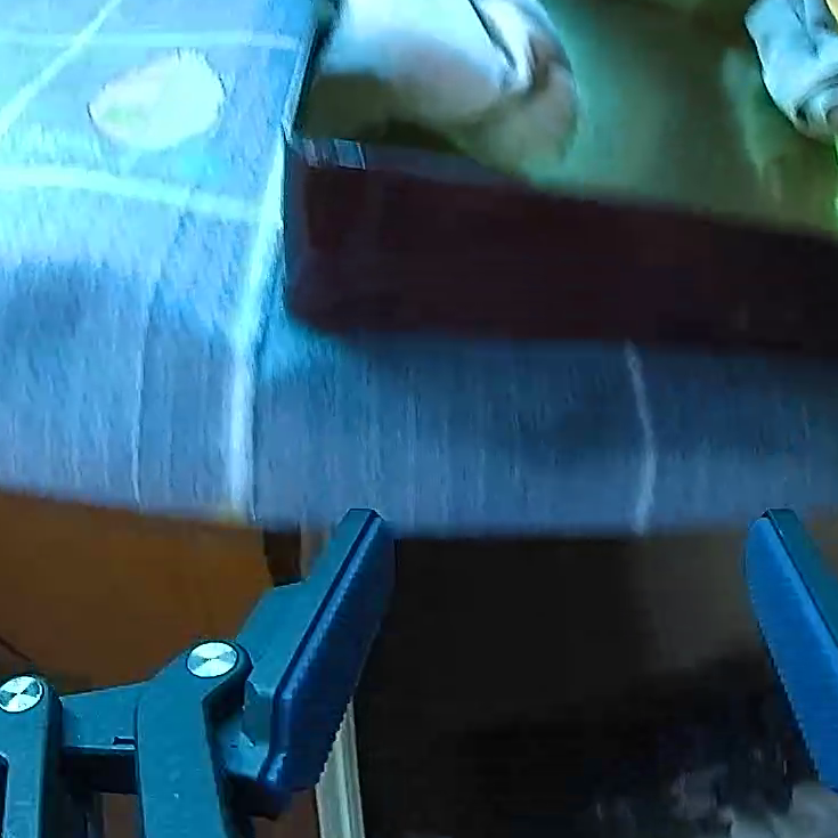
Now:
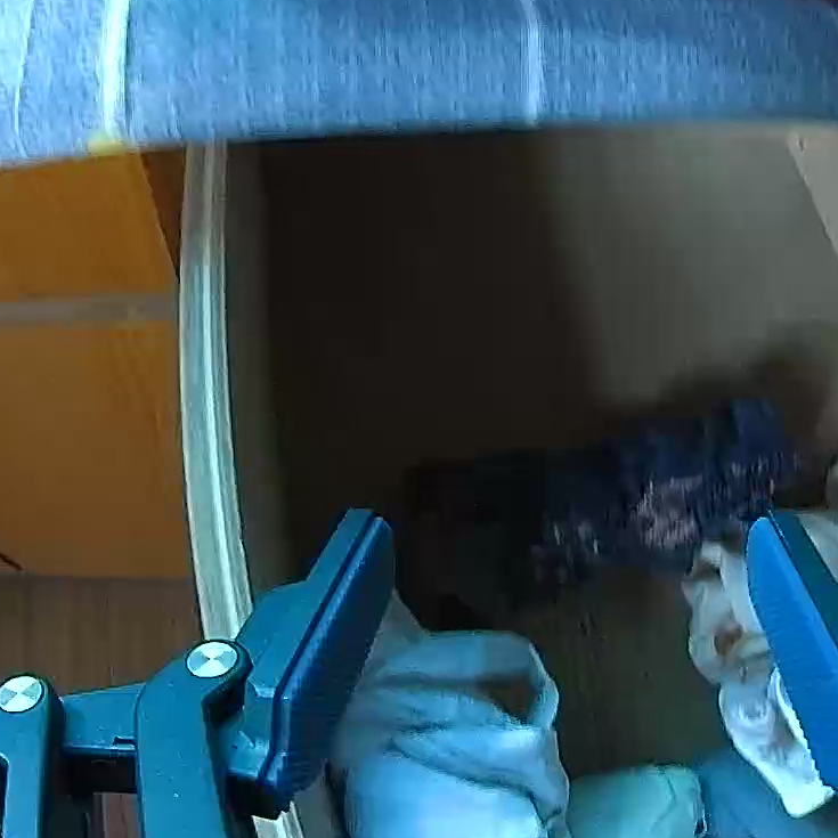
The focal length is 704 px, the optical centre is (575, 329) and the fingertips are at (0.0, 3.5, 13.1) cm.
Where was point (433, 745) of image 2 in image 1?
out of view
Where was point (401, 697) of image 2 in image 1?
out of view
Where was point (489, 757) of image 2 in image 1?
out of view
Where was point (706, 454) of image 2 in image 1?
[733, 739]
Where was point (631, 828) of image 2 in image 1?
out of view
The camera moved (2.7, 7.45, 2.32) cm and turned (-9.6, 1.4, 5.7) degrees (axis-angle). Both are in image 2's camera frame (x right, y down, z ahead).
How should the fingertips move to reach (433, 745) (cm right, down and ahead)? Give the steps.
In image 1: out of view, so can't triangulate
Depth by eye: about 18.0 cm
Right of the camera: about -4.2 cm
Down from the camera: about 12.4 cm
Offset = (right, down, depth) - fingertips = (-4.2, 12.4, 18.0) - (0.0, 3.5, 13.1) = (-4.2, 8.9, 4.9) cm
Would the fingertips close on that exact spot? no
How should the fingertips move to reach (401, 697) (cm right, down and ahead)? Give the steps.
In image 1: out of view, so can't triangulate
Depth by eye: about 18.5 cm
Right of the camera: about -5.2 cm
Down from the camera: about 11.0 cm
Offset = (right, down, depth) - fingertips = (-5.2, 11.0, 18.5) - (0.0, 3.5, 13.1) = (-5.2, 7.5, 5.4) cm
Would the fingertips close on that exact spot? no
